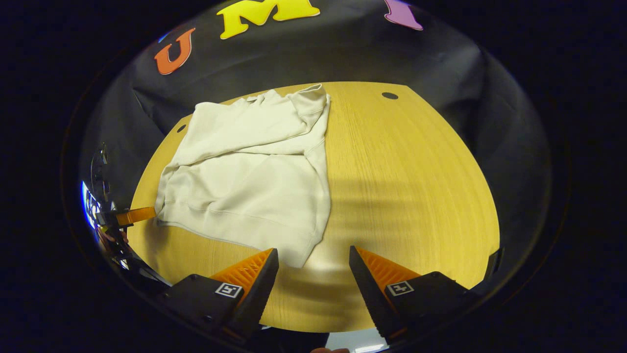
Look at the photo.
camera-to-spot at (306, 288) distance: 6 in
nearer the camera, the spot at (377, 232) or the spot at (400, 188): the spot at (377, 232)
the spot at (324, 183) camera distance: 9 in
the spot at (319, 214) depth (from camera): 8 in
the spot at (254, 263) camera range: 4 in
depth to the spot at (364, 266): 4 in
